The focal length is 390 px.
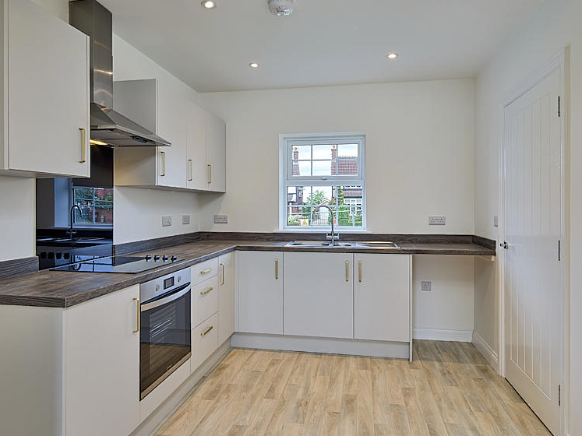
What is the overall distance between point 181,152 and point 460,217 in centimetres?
261

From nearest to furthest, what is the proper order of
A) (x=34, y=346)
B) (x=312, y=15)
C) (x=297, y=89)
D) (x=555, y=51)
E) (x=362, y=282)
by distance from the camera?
(x=34, y=346) → (x=555, y=51) → (x=312, y=15) → (x=362, y=282) → (x=297, y=89)

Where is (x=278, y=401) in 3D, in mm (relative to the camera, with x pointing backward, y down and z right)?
(-2514, 1183, -80)

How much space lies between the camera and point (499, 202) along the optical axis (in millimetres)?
2959

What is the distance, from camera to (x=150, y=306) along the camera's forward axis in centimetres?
210

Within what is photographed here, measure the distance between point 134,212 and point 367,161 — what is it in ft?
7.25

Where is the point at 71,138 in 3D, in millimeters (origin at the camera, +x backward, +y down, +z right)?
(-1917, -388, -1079)

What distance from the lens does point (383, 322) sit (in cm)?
325

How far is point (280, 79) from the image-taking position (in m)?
3.73

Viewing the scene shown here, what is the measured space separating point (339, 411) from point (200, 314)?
3.71ft

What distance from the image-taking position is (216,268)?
10.1 feet

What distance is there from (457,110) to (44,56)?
131 inches

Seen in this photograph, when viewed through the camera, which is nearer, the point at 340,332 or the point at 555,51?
the point at 555,51

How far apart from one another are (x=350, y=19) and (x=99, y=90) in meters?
1.64

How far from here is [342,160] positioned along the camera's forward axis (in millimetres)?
4062

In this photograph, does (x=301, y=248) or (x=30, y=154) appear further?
(x=301, y=248)

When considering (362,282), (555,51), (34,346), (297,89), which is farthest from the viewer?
(297,89)

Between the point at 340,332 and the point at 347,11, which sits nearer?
the point at 347,11

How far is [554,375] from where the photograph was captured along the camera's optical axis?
2094 millimetres

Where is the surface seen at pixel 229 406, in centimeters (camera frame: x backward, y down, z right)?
(-246, 119, -39)

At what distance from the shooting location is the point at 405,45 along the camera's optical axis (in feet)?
9.65

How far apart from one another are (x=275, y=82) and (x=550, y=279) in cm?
283

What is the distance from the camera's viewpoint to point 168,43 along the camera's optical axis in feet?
9.51
